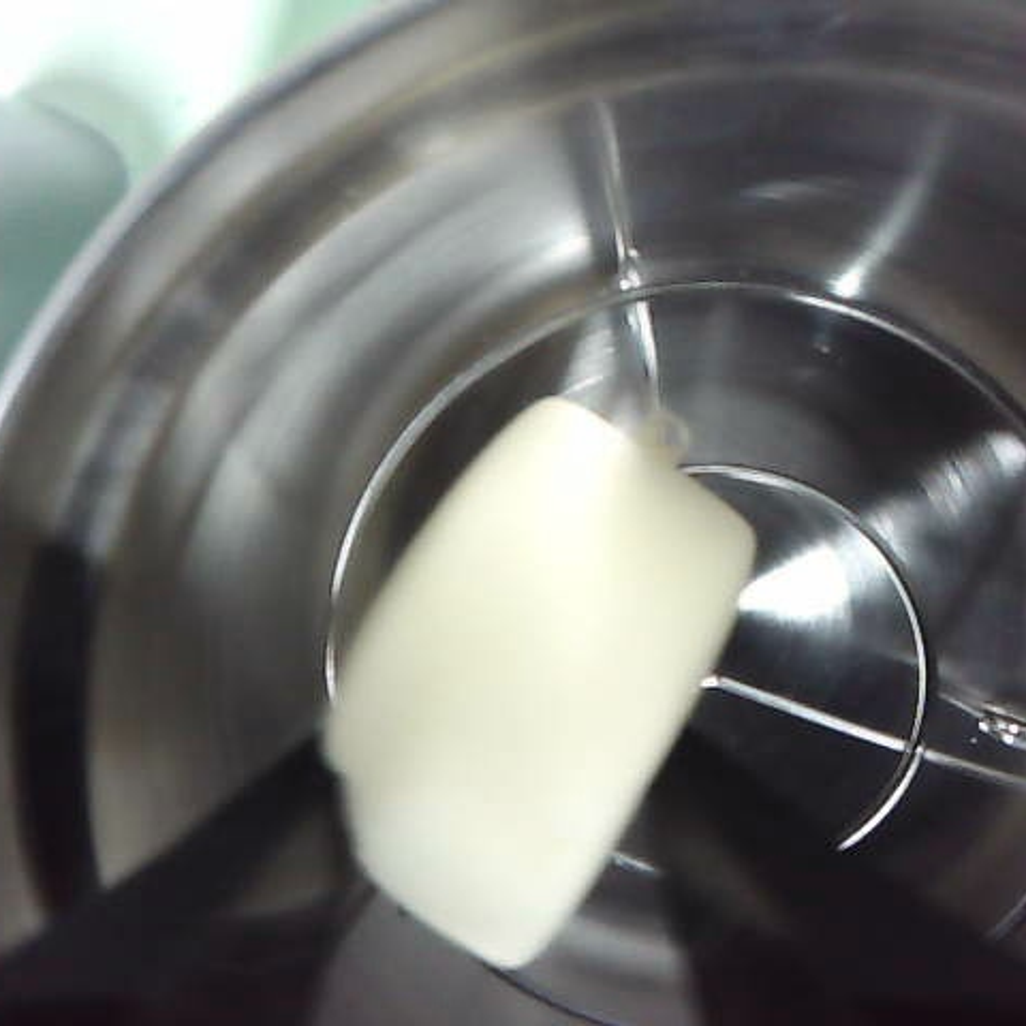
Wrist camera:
Looking at this photo, what's the depth of the smooth bun at column 537, row 674? Measure in meters. A rough figure will do. Answer in a sentence.
The distance between the camera and the smooth bun at column 537, row 674 comes out to 0.10 m.
Let's figure out how wide the smooth bun at column 537, row 674 is. Measure in meters. A rough figure will do. Answer in a sentence.
The estimated width of the smooth bun at column 537, row 674 is 0.04 m.
What is the maximum extent of the smooth bun at column 537, row 674? Measure in meters. A rough figure will do. Answer in a sentence.
Based on the photo, the length of the smooth bun at column 537, row 674 is estimated at 0.07 m.
